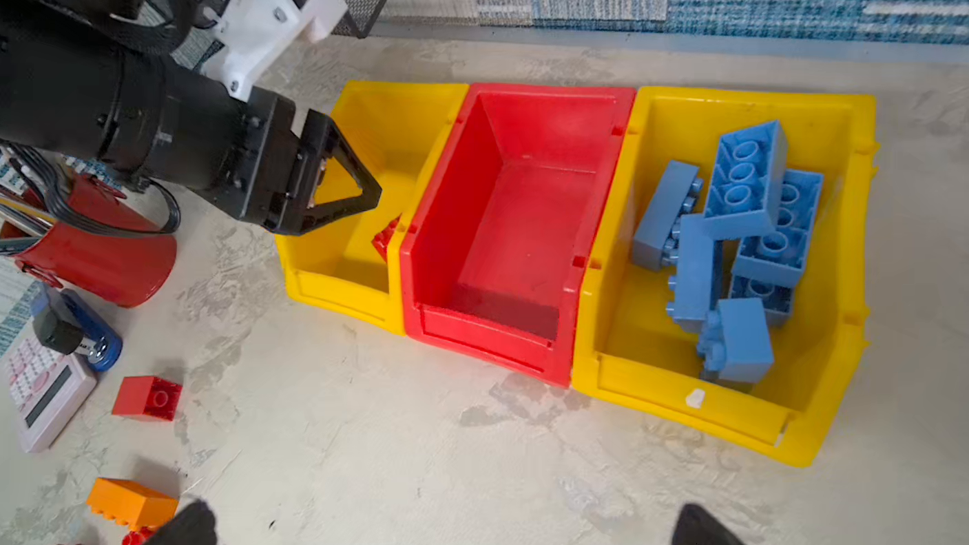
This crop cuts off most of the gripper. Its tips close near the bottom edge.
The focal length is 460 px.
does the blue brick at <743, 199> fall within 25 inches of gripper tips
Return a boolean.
true
